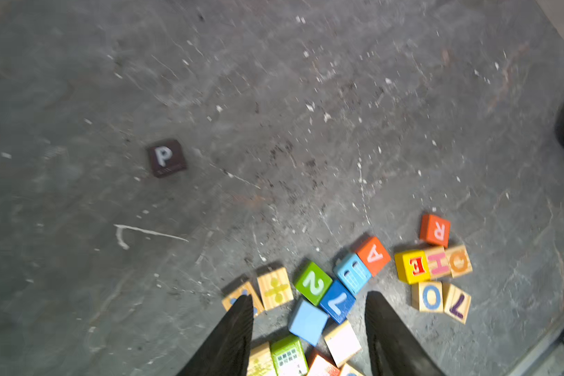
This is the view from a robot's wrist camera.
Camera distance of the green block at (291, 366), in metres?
0.22 m.
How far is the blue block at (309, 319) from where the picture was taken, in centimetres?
23 cm.
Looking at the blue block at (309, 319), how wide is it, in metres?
0.03 m.
